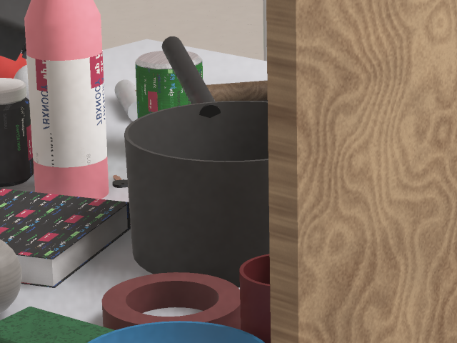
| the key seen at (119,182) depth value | 160 cm |
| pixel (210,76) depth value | 204 cm |
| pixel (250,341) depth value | 112 cm |
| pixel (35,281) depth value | 133 cm |
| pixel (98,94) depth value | 152 cm |
